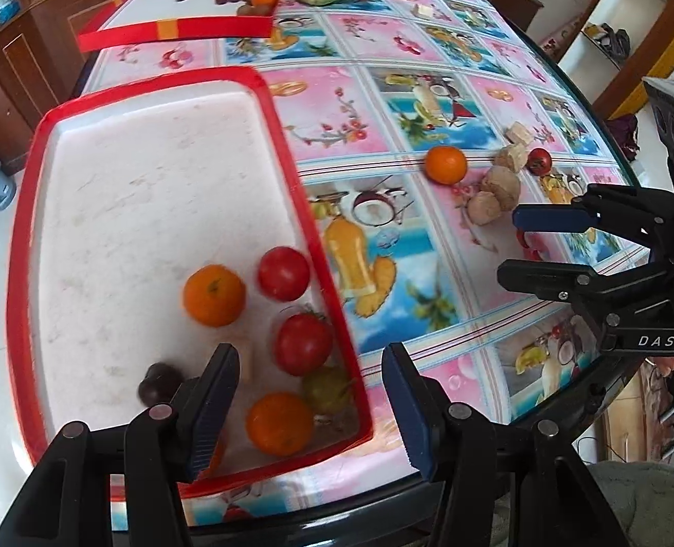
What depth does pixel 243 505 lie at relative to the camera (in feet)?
0.477

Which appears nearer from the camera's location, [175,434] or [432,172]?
[175,434]

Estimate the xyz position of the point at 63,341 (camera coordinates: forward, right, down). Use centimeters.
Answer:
(14.2, -17.2, 4.5)

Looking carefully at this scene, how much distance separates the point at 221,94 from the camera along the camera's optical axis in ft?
0.778

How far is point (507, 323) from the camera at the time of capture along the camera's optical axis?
21.7 centimetres

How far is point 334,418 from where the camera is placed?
16.1cm

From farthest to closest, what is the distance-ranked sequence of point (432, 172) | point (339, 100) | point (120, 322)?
point (339, 100)
point (432, 172)
point (120, 322)

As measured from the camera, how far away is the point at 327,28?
0.317 m

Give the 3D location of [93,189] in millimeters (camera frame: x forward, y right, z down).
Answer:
(180, -181, -63)

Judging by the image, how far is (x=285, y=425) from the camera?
0.458ft

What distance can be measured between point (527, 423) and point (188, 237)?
277 mm

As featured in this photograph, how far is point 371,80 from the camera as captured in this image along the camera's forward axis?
11.22 inches

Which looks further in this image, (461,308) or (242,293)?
(461,308)

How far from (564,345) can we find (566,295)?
141mm

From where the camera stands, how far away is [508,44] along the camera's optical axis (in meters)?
0.428

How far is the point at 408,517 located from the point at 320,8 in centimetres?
57.3

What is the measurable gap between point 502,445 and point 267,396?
0.380 ft
